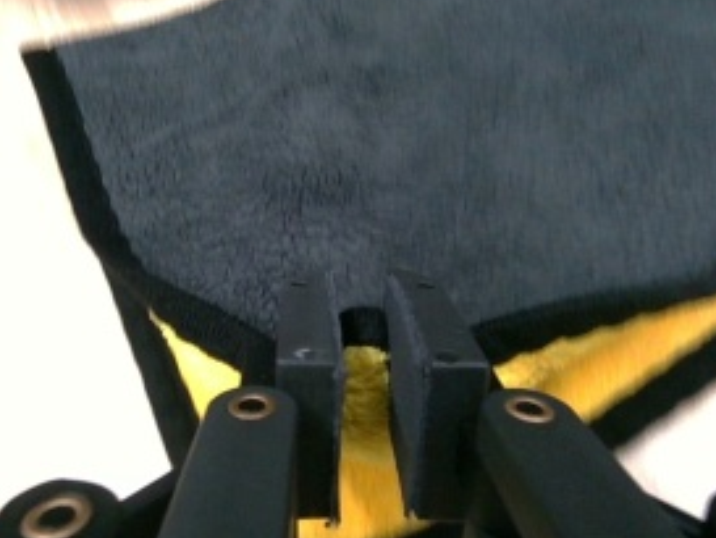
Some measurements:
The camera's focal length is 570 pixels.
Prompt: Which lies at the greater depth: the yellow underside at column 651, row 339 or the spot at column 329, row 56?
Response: the spot at column 329, row 56

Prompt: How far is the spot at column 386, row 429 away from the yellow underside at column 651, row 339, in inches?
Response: 2.6 inches

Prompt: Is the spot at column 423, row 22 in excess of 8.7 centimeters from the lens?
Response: yes

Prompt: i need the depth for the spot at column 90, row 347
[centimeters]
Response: 14.6 centimeters

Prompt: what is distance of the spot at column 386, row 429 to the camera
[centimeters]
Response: 10.3 centimeters

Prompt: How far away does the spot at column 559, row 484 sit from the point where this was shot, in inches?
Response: 2.3 inches

